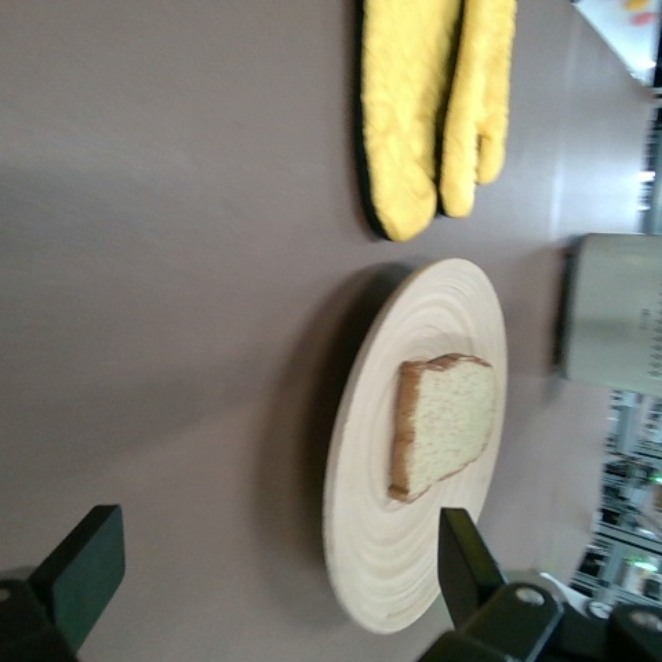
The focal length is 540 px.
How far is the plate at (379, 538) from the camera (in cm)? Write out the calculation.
Real size ≈ 28.3 cm
Edges: (368, 629), (461, 259)
Apparent size = √((461 − 368)² + (629 − 259)²) = 382 px
Depth = focal length × real size ÷ apparent size = 540 × 28.3 ÷ 382 = 40.0 cm
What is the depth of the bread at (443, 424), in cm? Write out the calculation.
Real size ≈ 11.0 cm
Edges: (438, 481), (451, 354)
Apparent size = √((451 − 438)² + (481 − 354)²) = 128 px
Depth = focal length × real size ÷ apparent size = 540 × 11.0 ÷ 128 = 46.4 cm
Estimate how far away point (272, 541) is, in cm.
35.0
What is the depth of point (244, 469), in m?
0.320
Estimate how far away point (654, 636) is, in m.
0.093
